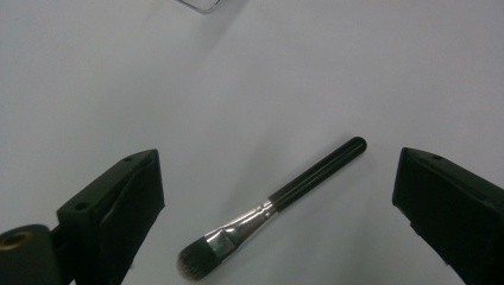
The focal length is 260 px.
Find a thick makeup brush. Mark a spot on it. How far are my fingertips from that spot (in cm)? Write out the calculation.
Where the fingertips would meet: at (274, 159), depth ≈ 11.4 cm
Thick makeup brush: at (270, 208), depth ≈ 16.7 cm
Ahead = object depth - fingertip depth = 16.7 - 11.4 = 5.3 cm
Right of the fingertips ≈ 0.2 cm
Down from the fingertips ≈ 3.5 cm
Distance = sqrt(ahead^2 + right^2 + down^2) = sqrt(5.3^2 + 0.2^2 + 3.5^2) = 6.4 cm
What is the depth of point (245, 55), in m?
0.20
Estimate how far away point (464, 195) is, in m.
0.07
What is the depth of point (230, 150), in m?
0.18
